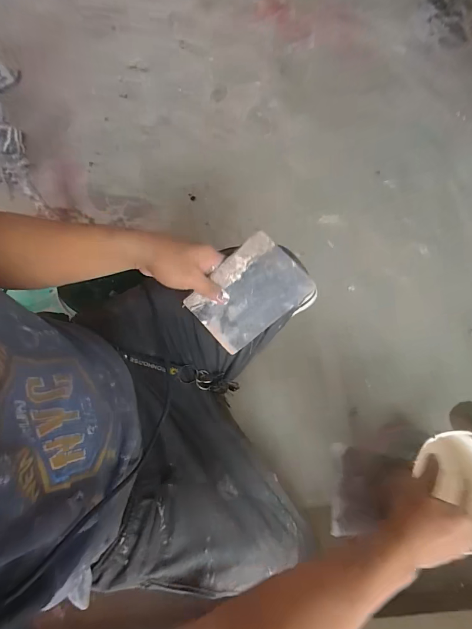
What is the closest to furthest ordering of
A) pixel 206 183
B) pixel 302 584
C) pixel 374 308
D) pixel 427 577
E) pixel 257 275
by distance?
pixel 302 584 < pixel 257 275 < pixel 427 577 < pixel 374 308 < pixel 206 183

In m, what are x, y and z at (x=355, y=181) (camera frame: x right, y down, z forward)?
(0.300, -0.332, 0.899)

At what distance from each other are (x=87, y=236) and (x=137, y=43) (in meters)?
1.075

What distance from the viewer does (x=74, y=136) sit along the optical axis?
101.3 centimetres

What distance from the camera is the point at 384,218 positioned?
0.833 metres

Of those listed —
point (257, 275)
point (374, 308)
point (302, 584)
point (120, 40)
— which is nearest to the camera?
point (302, 584)

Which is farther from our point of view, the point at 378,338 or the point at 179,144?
the point at 179,144

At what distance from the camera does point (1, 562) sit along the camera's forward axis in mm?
174

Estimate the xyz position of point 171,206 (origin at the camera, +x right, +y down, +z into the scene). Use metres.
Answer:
(-0.165, -0.271, 0.893)

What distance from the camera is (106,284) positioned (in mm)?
601

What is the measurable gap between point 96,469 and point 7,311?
6.68 inches

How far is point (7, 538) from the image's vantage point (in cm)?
18.7

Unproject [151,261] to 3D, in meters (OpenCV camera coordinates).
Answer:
(-0.093, -0.056, 0.377)

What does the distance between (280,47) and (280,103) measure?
0.260 metres

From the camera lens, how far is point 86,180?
949 mm

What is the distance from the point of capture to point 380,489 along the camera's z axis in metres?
0.426

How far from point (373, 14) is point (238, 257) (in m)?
1.014

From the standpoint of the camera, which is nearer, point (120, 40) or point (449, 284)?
point (449, 284)

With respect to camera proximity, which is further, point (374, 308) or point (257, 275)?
point (374, 308)

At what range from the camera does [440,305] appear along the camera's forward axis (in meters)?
0.806

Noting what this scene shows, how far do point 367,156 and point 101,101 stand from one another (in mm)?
786

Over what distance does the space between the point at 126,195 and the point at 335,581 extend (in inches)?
36.01

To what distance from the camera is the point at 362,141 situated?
88.7cm
